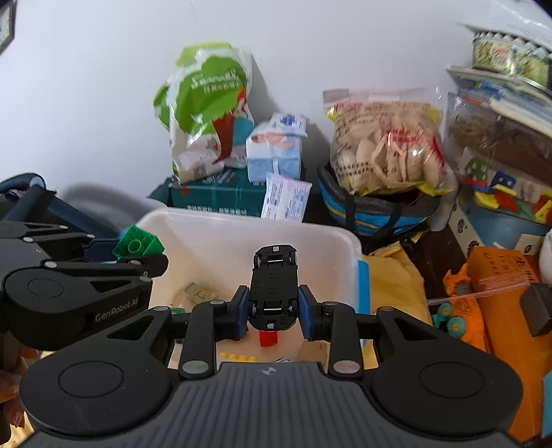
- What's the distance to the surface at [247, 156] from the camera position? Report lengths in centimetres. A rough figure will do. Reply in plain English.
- The surface at [247, 156] is at a depth of 47 cm.
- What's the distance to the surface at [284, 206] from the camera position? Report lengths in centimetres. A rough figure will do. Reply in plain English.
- The surface at [284, 206] is at a depth of 46 cm.
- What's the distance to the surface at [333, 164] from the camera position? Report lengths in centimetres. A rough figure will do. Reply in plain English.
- The surface at [333, 164] is at a depth of 47 cm.
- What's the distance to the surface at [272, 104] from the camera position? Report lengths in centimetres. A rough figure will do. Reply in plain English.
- The surface at [272, 104] is at a depth of 56 cm.
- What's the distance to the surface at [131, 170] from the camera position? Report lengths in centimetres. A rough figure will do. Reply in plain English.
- The surface at [131, 170] is at a depth of 76 cm.
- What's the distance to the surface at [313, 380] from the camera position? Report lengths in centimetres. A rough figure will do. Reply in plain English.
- The surface at [313, 380] is at a depth of 5 cm.
